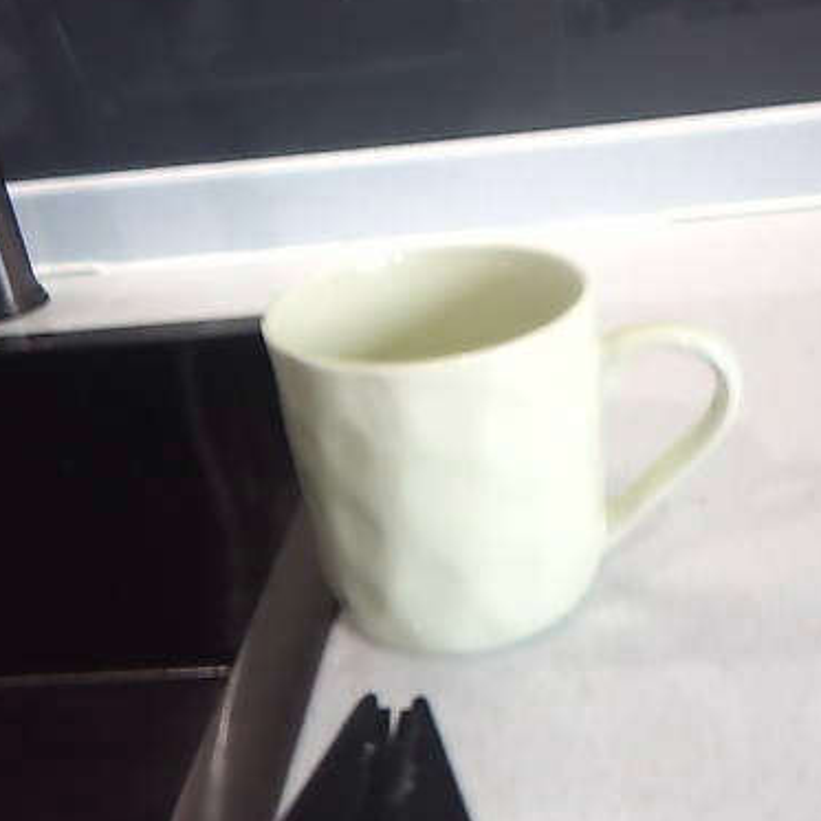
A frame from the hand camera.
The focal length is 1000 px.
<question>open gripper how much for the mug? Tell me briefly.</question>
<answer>Something like 118 mm.</answer>
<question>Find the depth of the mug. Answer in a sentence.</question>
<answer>I'd estimate 241 mm.</answer>
